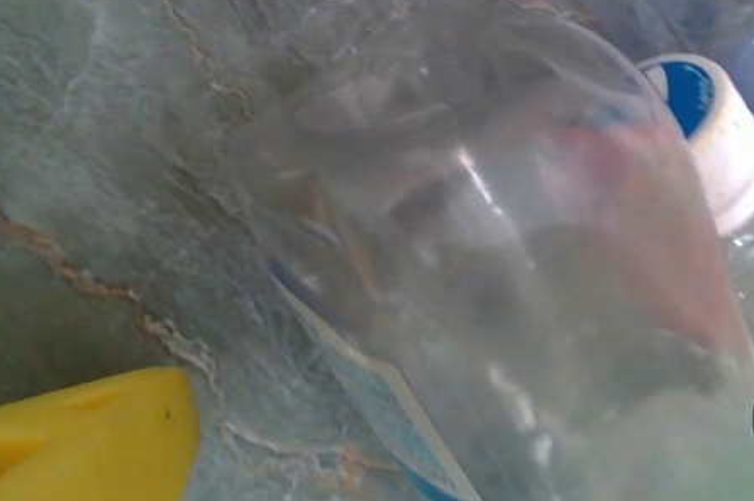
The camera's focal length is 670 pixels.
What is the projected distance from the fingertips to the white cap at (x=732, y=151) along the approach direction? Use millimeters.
approximately 31mm

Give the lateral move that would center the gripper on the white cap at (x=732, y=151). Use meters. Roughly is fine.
0.04m to the right

